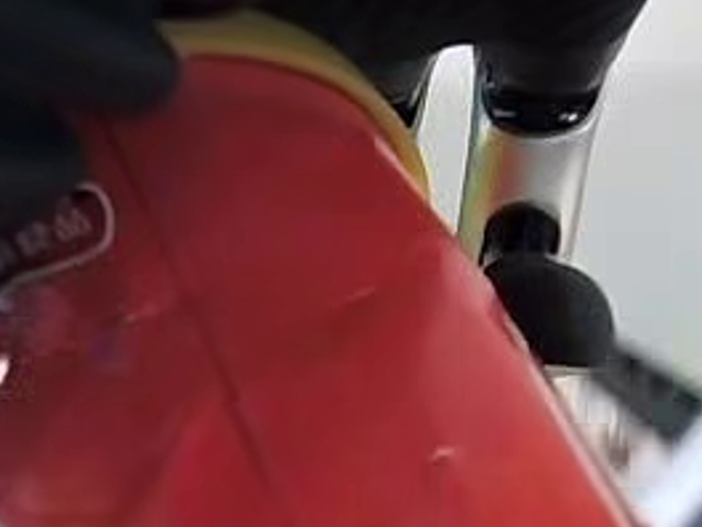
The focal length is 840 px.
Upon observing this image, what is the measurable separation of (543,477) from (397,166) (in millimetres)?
31

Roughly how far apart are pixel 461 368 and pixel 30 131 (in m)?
0.038

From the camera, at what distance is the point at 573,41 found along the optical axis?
92 mm

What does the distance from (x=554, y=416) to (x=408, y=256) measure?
1.8cm

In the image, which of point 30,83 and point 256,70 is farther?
point 256,70

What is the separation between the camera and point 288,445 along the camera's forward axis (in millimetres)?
64

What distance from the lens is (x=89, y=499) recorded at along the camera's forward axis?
0.062 metres

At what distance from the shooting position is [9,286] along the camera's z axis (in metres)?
0.070

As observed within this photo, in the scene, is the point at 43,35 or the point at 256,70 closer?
the point at 43,35

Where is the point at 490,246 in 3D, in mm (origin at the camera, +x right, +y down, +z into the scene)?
(21, -2, 134)

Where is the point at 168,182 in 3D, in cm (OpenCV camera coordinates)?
(-1.6, -0.7, 7.4)

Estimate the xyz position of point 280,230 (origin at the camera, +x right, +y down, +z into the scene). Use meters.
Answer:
(-0.006, -0.003, 0.073)

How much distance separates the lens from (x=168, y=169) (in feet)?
0.243

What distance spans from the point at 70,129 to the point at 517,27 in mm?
46

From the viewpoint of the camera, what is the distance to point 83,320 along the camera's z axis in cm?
7.0

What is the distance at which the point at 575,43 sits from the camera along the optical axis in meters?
0.093

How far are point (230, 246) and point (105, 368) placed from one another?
0.049 feet

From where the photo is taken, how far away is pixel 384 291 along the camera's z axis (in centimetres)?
7.2

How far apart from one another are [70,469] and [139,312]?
0.048 ft

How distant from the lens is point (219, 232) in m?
0.073
